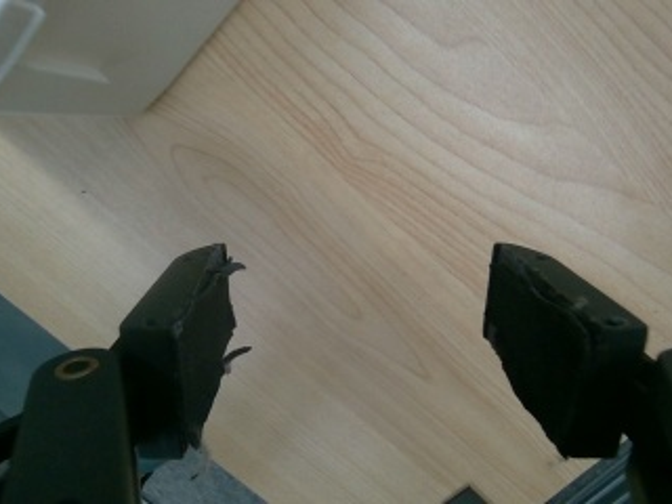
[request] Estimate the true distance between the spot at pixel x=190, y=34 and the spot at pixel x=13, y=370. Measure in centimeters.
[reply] 30.6 centimeters
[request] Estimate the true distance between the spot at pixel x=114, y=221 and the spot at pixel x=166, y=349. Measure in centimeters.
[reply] 18.5 centimeters
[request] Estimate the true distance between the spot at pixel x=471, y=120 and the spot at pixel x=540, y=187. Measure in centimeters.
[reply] 4.5 centimeters
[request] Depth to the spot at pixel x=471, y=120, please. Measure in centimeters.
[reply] 20.8 centimeters
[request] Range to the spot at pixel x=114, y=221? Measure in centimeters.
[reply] 22.9 centimeters
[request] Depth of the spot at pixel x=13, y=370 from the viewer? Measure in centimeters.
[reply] 34.1 centimeters
